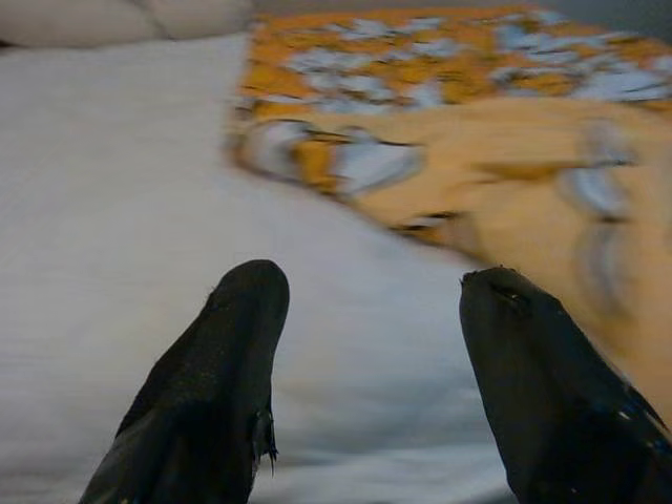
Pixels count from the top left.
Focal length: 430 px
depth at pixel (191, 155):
57.8 cm
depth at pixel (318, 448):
32.1 cm
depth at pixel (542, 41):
92.3 cm
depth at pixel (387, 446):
32.3 cm
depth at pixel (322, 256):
40.4 cm
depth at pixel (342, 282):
37.9 cm
